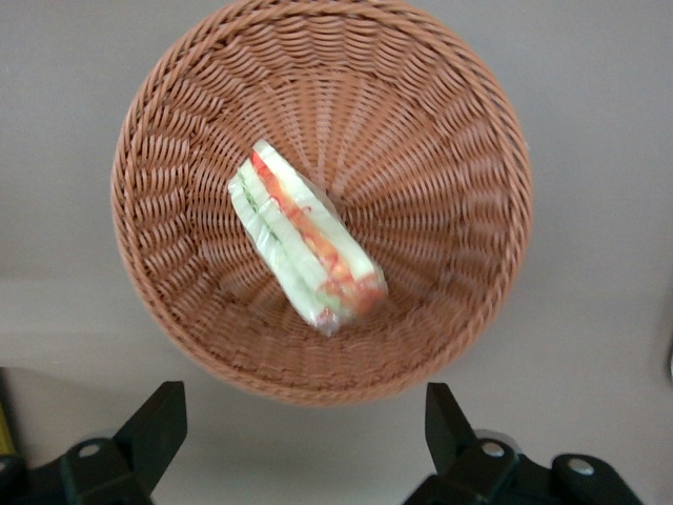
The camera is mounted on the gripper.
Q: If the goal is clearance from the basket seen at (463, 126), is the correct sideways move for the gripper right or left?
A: left
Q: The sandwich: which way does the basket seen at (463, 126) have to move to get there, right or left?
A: left
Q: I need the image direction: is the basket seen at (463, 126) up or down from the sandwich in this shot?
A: up
